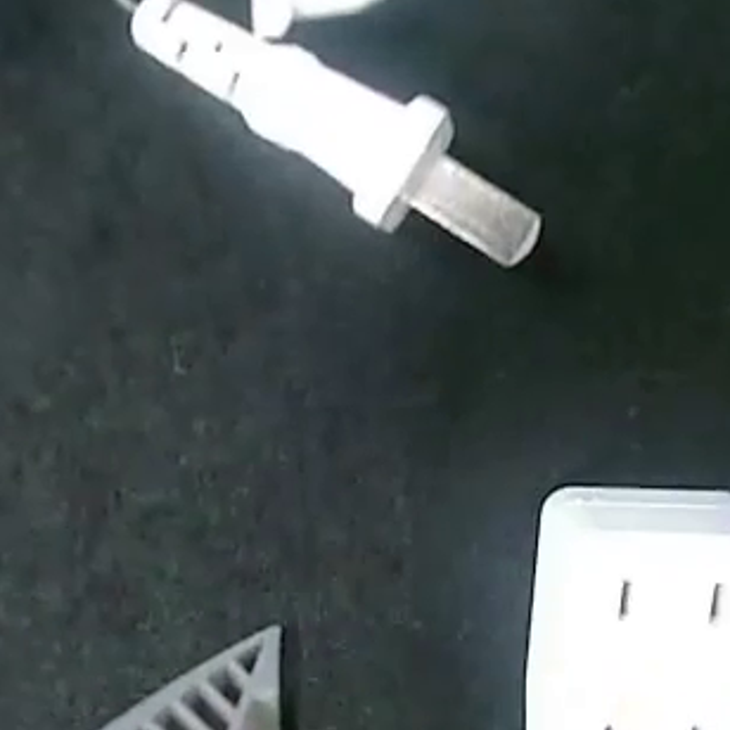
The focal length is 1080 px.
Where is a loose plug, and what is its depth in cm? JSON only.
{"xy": [330, 129], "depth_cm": 12.1}
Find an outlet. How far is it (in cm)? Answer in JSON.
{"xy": [652, 660], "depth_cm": 14.3}
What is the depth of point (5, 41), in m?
0.13
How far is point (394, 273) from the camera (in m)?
0.14
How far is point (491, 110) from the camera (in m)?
0.14
